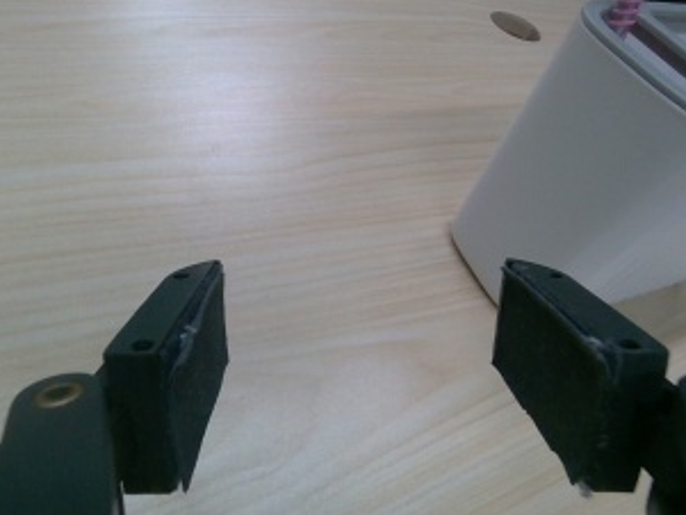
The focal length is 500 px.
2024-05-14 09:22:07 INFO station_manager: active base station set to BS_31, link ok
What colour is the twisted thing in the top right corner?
Pink.
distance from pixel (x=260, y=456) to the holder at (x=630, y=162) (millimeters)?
153 mm
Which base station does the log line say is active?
The active base station is BS_31.
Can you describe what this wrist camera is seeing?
Two dark gripper fingers reach in from the bottom corners, open over a pale wood-grain surface. A smooth, light-coloured container stands on the right, cut off by the edge of the photo, with something pink and twisted at its top. A small brownish oval mark or disc can be seen near the top of the surface.
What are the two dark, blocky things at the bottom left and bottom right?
They are the fingers of the gripper.
